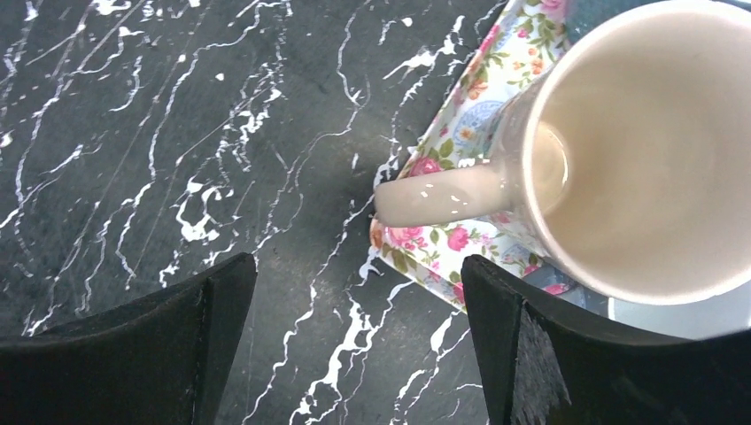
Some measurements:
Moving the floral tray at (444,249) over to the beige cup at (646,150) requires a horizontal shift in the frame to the right.
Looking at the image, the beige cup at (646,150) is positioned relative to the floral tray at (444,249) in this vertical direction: up.
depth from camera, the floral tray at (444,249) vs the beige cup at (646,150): farther
